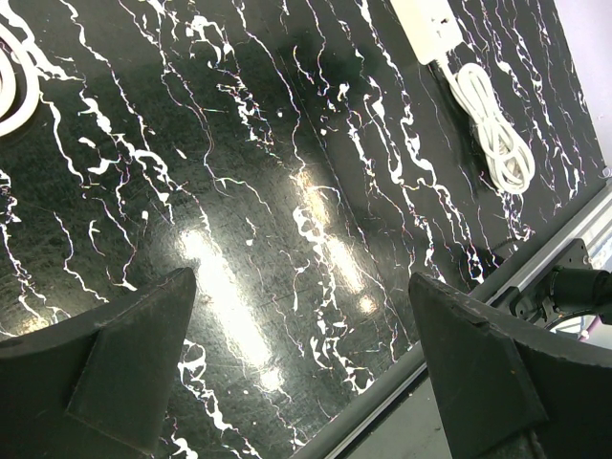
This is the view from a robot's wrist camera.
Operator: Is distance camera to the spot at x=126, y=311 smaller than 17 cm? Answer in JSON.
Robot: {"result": true}
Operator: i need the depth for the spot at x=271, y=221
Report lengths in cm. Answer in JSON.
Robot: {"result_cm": 34.7}
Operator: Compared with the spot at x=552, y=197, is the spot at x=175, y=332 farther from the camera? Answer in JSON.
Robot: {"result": false}
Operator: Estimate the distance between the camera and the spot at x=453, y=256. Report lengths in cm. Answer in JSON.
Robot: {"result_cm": 45.7}
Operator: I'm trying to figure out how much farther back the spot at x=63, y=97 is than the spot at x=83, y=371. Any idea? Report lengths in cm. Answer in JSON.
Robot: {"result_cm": 20.0}
